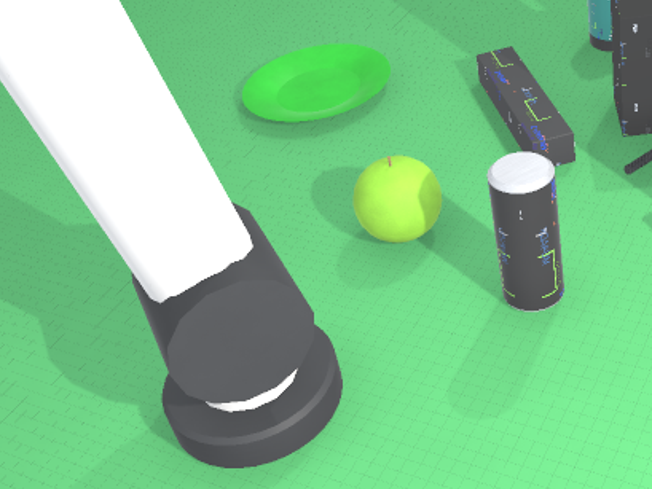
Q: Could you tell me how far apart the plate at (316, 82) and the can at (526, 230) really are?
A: ~50.7 centimetres.
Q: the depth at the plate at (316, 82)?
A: ~119.5 centimetres.
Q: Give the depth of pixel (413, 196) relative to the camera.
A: ~87.6 centimetres.
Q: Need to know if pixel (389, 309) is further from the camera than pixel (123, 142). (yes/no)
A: Yes.
